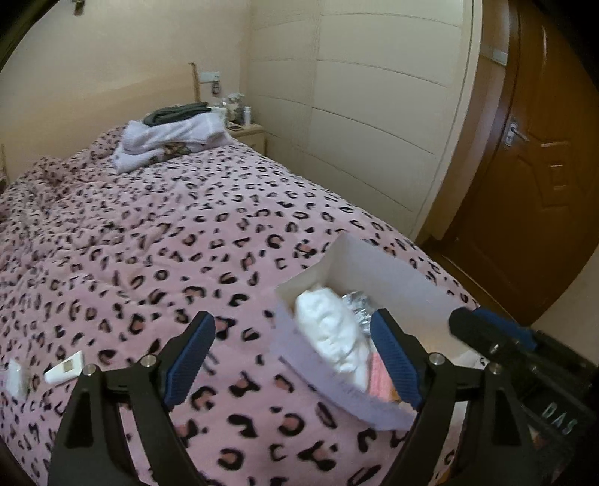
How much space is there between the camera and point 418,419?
4.6cm

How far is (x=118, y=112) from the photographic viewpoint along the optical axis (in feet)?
3.285

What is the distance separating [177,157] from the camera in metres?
0.795

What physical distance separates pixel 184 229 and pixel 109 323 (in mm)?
258

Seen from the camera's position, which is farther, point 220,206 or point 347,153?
point 347,153

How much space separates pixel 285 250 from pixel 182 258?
198 millimetres

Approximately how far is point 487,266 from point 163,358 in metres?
1.600

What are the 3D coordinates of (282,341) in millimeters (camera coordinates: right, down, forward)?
(-11, 102, 242)

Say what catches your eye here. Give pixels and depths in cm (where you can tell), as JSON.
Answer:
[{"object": "white packet", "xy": [17, 378]}, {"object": "white cardboard box", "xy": [378, 273], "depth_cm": 23.9}, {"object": "pink hair roller", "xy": [380, 378]}, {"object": "brown door", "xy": [543, 168]}, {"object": "white cloth", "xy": [333, 329], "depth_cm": 18.8}]

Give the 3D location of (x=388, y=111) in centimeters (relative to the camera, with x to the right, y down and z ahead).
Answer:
(42.1, -61.2, 82.0)

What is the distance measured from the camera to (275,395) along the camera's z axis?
26.0 centimetres

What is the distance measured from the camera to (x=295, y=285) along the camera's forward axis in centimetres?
19.8

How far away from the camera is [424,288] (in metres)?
0.206

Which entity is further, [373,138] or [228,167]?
[373,138]

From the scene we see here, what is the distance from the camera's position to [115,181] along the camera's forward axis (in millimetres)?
653

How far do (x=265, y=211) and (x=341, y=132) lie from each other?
0.839 meters

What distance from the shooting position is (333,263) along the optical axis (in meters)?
0.252

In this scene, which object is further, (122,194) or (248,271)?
(122,194)
